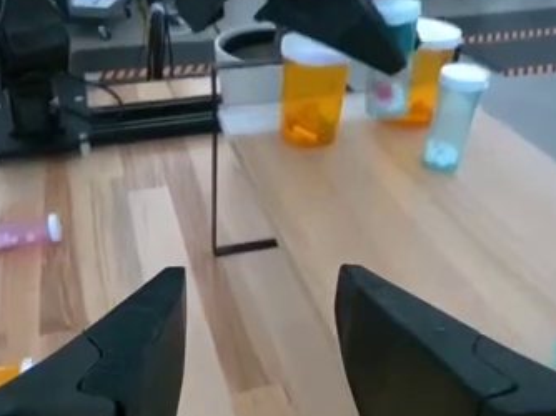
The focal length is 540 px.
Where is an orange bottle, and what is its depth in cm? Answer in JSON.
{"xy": [313, 92], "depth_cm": 34.2}
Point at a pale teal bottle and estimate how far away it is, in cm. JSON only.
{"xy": [450, 115], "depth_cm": 32.5}
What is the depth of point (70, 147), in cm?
63.4
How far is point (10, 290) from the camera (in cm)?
45.9
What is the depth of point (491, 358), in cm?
6.7
